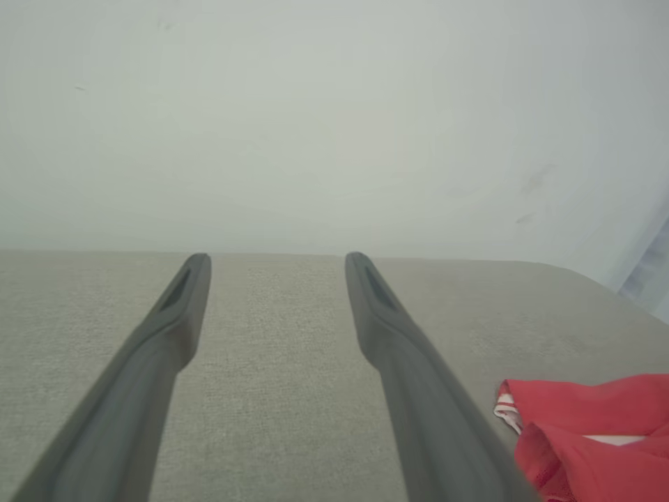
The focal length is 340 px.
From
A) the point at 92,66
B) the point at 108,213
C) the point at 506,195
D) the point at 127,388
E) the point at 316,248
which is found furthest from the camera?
the point at 506,195

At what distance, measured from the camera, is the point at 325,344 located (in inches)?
12.06

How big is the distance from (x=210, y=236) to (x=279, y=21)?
34.2 centimetres

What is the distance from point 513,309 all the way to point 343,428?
11.65 inches

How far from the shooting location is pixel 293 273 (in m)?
0.410

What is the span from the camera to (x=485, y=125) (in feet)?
2.145

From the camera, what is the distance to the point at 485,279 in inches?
19.90

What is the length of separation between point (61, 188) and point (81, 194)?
28 millimetres

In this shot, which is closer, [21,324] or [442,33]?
[21,324]

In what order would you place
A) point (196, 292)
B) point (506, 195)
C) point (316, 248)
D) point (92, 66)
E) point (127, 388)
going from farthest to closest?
point (506, 195) → point (316, 248) → point (92, 66) → point (196, 292) → point (127, 388)

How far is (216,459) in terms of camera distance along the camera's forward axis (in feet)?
0.653

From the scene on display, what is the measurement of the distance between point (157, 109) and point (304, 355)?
0.401 meters

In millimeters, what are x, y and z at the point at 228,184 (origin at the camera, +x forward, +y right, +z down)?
(536, -172, -109)

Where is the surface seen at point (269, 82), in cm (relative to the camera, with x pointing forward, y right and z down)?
(48.8, -9.6, -25.0)

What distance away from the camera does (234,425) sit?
220 mm

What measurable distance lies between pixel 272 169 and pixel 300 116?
3.64 inches

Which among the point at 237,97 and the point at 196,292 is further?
the point at 237,97

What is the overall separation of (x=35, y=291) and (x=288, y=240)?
15.63 inches

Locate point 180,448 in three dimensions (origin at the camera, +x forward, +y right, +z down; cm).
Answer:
(19.8, -9.2, 12.0)

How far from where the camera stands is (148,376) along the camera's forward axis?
2.48 inches

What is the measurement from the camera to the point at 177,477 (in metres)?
0.185

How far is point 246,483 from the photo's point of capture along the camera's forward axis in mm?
193

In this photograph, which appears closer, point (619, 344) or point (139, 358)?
point (139, 358)
